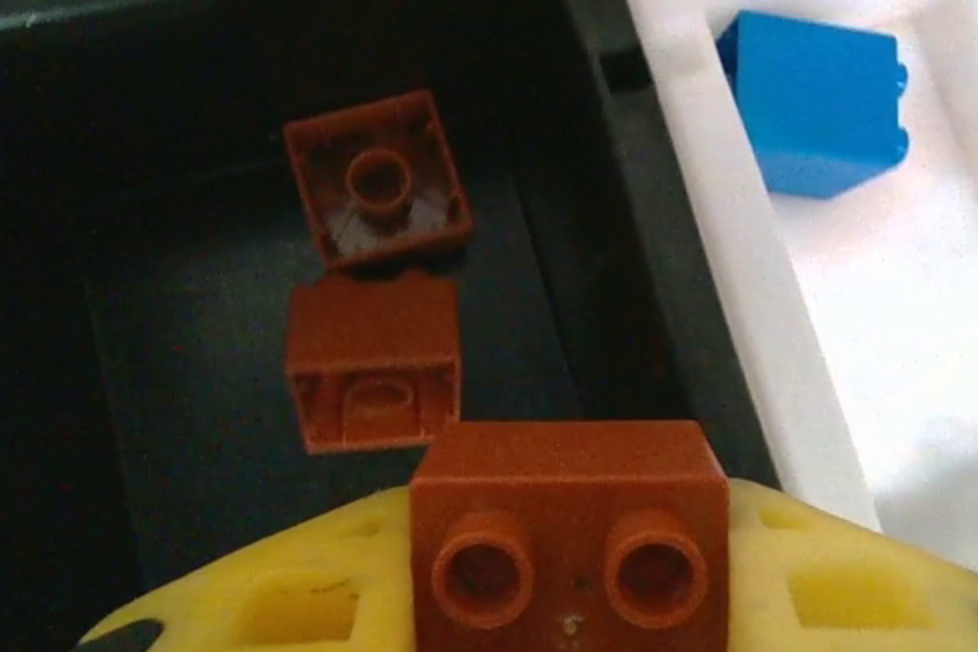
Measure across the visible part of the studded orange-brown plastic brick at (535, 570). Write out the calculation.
Physical size ≈ 2.9 cm
Endpoints: (413, 570), (729, 570)
Apparent size = 729 − 413 = 316 px
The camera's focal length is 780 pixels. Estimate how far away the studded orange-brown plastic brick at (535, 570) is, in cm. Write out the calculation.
Depth = focal length × physical size / apparent size = 780 × 2.9 / 316 = 7.2 cm
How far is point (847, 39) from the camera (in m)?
0.176
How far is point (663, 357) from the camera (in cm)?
11.5
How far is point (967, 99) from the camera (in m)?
0.204
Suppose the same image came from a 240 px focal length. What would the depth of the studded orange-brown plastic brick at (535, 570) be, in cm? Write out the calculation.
Depth = focal length × physical size / apparent size = 240 × 2.9 / 316 = 2.2 cm
